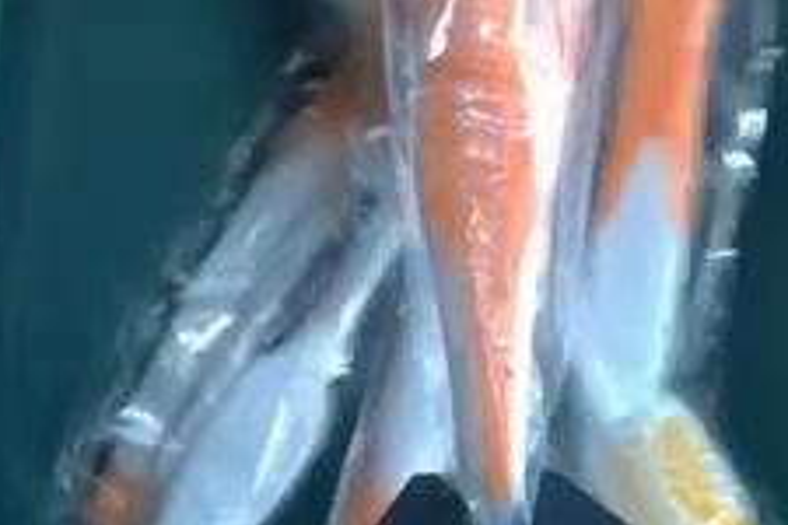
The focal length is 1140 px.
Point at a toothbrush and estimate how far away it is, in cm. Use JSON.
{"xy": [488, 131], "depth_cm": 12.6}
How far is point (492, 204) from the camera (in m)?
0.122
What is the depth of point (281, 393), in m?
0.137
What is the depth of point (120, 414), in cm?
15.9
